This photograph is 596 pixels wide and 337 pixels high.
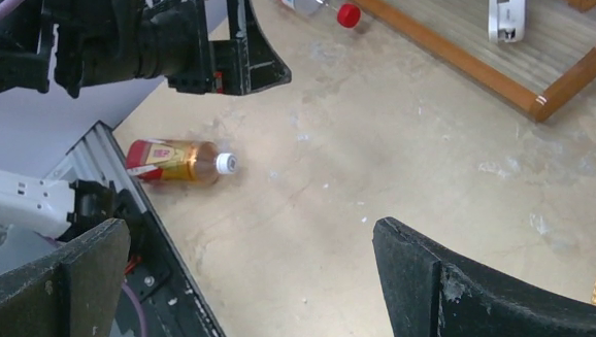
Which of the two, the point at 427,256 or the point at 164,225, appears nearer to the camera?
the point at 427,256

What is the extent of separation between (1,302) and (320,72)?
63.2cm

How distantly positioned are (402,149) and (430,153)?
34mm

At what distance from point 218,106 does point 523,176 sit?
45.7 centimetres

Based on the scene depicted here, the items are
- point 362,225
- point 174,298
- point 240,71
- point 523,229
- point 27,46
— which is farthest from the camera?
point 174,298

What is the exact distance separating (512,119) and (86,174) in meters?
0.700

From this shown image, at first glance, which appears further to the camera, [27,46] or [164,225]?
[164,225]

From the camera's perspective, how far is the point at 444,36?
609mm

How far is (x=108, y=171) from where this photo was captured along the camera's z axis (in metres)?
0.779

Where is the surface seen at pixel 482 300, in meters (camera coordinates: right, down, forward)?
(0.033, 0.024, 0.083)

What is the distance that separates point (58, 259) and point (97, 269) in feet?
0.055

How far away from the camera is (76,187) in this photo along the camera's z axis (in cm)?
56.9

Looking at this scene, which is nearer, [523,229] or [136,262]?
[523,229]

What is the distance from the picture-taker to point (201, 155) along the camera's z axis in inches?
24.91

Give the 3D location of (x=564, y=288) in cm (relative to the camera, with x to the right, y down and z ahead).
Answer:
(25.3, 11.4, 44.4)

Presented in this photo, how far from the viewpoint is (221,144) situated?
27.52 inches

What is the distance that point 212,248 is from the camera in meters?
0.625

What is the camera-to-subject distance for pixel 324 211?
579 mm

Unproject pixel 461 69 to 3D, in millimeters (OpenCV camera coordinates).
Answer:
(197, -120, 564)

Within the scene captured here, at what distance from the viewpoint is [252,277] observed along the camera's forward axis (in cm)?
58.2

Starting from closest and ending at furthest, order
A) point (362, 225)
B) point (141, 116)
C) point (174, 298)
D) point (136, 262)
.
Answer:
point (362, 225), point (174, 298), point (136, 262), point (141, 116)

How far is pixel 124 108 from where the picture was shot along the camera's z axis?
34.01 inches

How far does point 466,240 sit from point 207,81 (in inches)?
12.61
